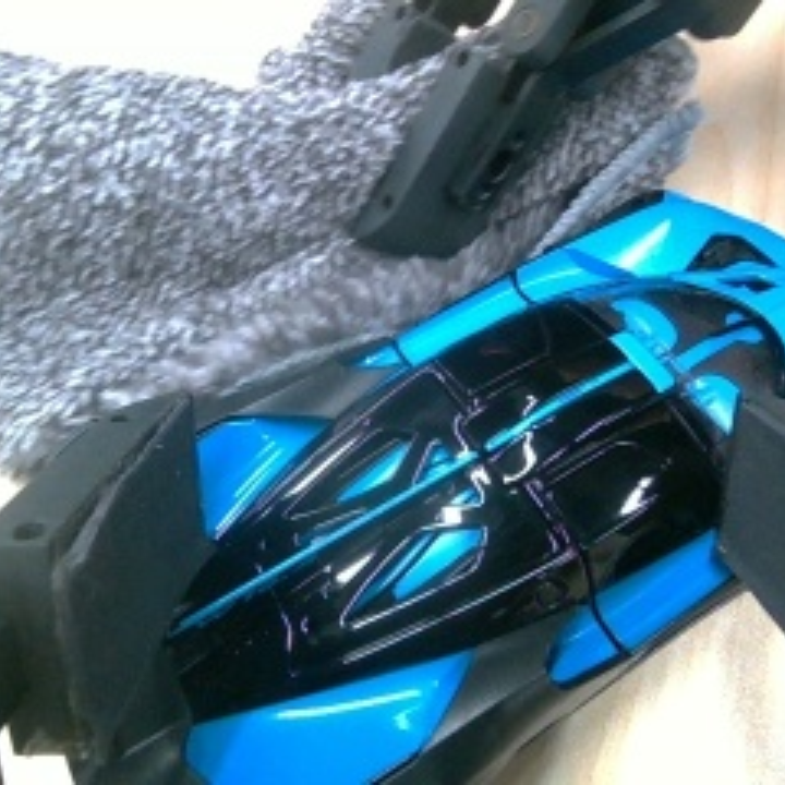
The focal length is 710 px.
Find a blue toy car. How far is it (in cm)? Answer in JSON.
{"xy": [462, 482], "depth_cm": 9.9}
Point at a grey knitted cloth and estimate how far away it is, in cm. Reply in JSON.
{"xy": [106, 210], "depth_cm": 11.5}
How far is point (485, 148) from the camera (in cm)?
12.3
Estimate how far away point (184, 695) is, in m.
0.080
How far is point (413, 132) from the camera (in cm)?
12.3
